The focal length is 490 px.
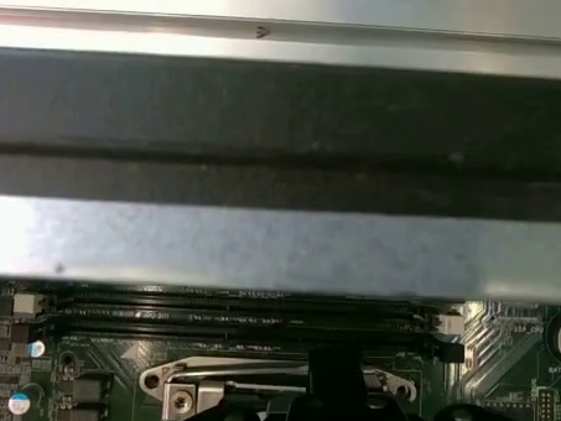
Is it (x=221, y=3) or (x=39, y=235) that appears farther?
(x=221, y=3)

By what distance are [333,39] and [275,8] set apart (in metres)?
0.03

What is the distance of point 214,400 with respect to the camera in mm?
181

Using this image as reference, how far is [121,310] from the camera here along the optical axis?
188mm

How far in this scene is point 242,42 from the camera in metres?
0.23

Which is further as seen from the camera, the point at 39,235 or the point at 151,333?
the point at 151,333

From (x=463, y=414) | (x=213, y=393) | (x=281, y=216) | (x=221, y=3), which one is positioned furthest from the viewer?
(x=221, y=3)

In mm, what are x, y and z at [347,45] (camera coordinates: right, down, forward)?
(31, -76, 222)

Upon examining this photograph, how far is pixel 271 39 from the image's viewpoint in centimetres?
22.4

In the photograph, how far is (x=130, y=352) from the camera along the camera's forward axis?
18.8cm

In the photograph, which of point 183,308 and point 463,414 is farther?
point 183,308

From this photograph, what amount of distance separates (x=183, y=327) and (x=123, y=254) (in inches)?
6.07

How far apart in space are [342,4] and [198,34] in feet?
0.22

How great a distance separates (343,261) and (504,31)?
0.724ft

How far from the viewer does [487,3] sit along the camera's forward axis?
218mm

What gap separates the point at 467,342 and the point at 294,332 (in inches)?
2.60

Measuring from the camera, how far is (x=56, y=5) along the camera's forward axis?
0.22 metres

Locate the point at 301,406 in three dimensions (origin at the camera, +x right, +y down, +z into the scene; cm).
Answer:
(0.5, 4.4, 11.3)

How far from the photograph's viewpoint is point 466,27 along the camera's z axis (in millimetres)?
218

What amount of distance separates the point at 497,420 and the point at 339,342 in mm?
84

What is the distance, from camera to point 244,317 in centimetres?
18.7

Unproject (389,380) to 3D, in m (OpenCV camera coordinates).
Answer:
(0.041, 0.063, 0.184)

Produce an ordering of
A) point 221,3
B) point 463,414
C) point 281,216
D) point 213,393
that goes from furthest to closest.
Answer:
point 221,3 > point 213,393 > point 463,414 > point 281,216
